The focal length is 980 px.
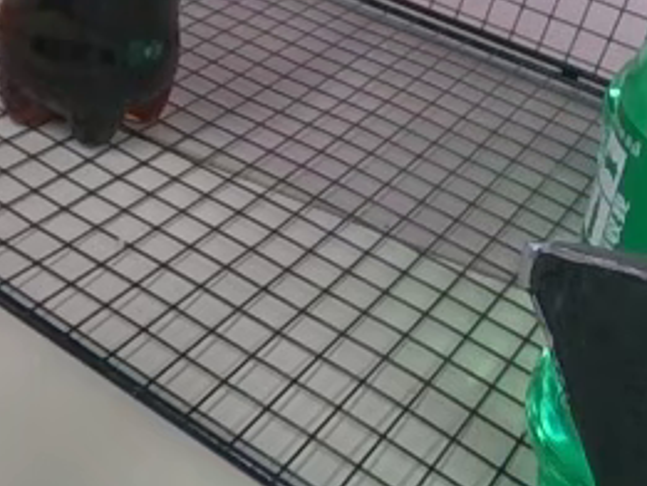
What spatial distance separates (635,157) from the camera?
0.189m

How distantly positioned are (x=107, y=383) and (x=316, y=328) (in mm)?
61

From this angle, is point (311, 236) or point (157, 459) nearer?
point (157, 459)

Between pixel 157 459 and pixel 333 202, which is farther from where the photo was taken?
pixel 333 202

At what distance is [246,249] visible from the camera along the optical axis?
0.294 m

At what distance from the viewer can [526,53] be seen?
17.44 inches

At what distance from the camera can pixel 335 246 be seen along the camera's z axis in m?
0.305

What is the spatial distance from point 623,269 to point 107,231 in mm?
210

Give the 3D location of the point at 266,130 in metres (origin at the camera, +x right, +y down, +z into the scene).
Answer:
(-0.020, -0.040, 0.351)

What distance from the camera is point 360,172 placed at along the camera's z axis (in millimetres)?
342

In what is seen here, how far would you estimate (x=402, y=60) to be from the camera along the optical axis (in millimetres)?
418

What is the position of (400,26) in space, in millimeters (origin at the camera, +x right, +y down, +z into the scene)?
(34, -97, 446)

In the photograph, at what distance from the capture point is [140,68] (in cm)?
31.0

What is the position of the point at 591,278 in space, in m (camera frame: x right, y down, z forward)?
(0.025, 0.003, 0.100)

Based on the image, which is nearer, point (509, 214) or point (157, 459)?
point (157, 459)

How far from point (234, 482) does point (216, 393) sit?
2.5cm

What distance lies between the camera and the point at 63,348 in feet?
0.800

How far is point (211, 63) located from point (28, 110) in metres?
0.092

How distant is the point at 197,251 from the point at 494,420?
92mm

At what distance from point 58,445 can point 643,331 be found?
16.1cm

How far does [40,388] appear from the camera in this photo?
232 millimetres
